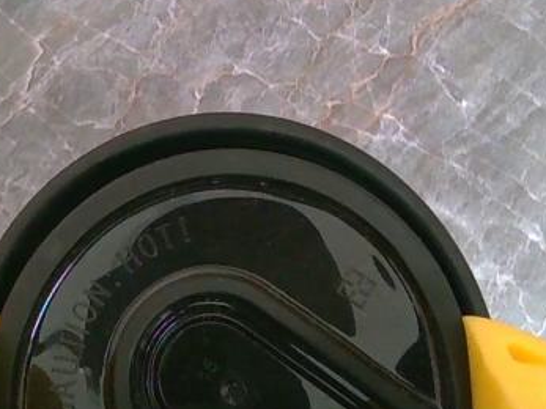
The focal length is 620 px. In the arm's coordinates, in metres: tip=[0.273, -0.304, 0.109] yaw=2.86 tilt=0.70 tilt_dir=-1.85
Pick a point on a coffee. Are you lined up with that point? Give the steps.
Coffee: at (228, 334)
Spot straight below the gripper: (228, 359)
Offset right in the picture ≈ 0.000 m
Offset up in the picture ≈ 0.004 m
Picture right, in the arm's axes = (cos(yaw), sin(yaw)) = (cos(2.86), sin(2.86)) = (-0.961, 0.278)
Picture up, in the arm's axes = (-sin(yaw), cos(yaw)) = (-0.278, -0.961)
Move = offset right * picture right + offset up * picture up = 0.000 * (-0.961, 0.278) + 0.004 * (-0.278, -0.961) = (-0.001, -0.004) m
New position = tip + move = (0.273, -0.304) + (-0.001, -0.004) = (0.272, -0.308) m
Distance to move = sqrt((-0.001)^2 + (-0.004)^2) = 0.004 m
Lined up (within 0.02 m)? 0.004 < 0.02, so yes
